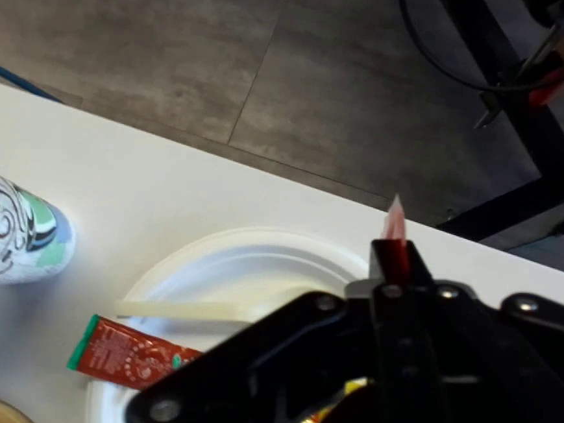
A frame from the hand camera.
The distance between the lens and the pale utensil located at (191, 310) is thirty-one centimetres.
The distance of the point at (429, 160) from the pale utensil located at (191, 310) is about ninety-eight centimetres.
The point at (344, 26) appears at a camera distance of one hundred thirty-one centimetres.
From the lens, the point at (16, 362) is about thirty-five centimetres away.
